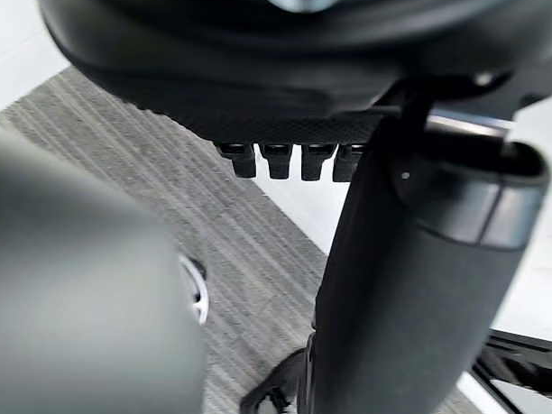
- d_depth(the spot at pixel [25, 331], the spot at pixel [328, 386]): 3 cm
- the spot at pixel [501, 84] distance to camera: 4 cm
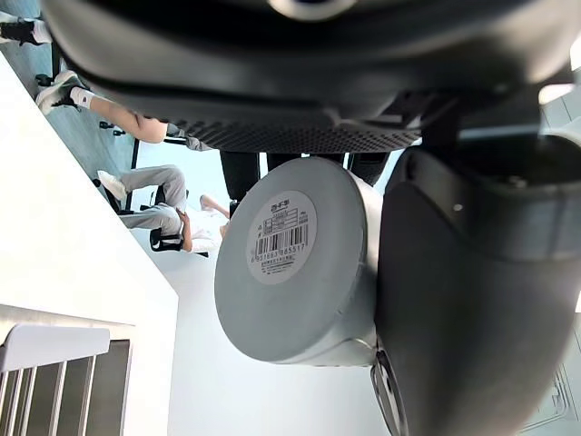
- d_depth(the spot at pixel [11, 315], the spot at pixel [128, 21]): 15 cm
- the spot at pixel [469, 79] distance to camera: 4 cm
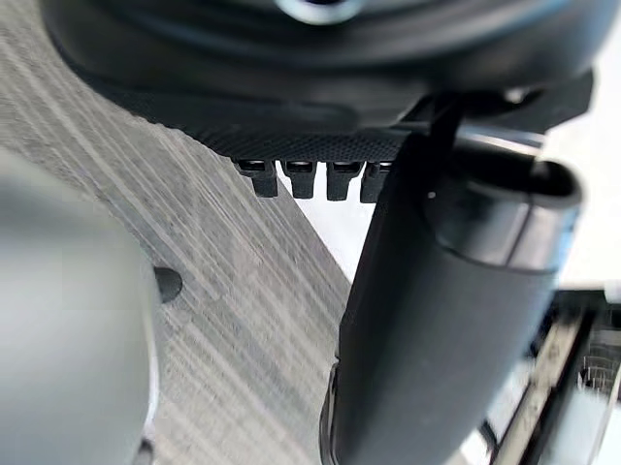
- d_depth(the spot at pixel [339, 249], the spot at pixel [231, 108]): 63 cm
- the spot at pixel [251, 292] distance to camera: 61 cm
